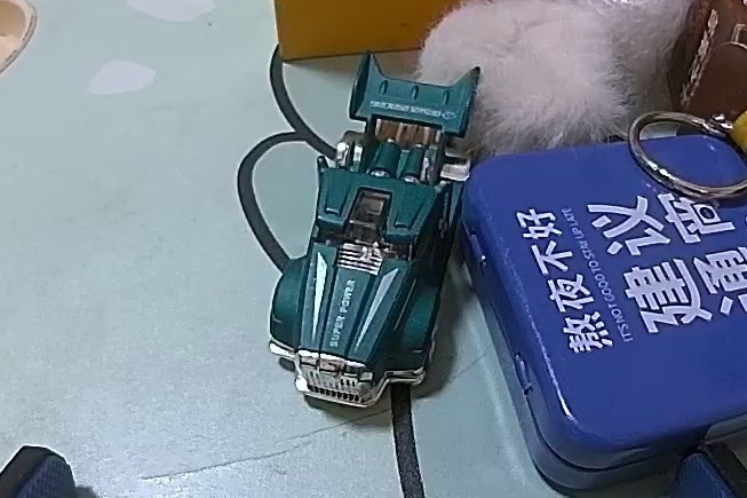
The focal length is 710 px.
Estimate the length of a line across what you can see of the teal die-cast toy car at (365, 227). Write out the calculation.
Real span: about 2.5 cm
Opposite edges: (314, 217), (451, 246)
Span in the image = sqrt((451 - 314)^2 + (246 - 217)^2) = 140 px
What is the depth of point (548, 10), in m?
0.15
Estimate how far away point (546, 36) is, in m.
0.15
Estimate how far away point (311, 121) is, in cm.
17.2
